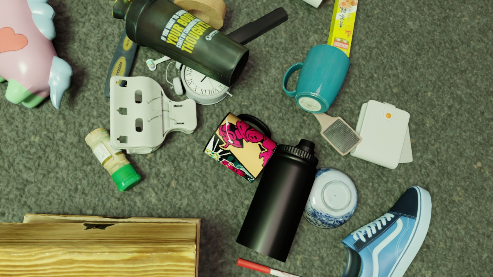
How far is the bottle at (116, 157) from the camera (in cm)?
58.9
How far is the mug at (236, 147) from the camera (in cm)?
61.5
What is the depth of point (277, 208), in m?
0.552
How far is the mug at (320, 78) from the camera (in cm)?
65.0
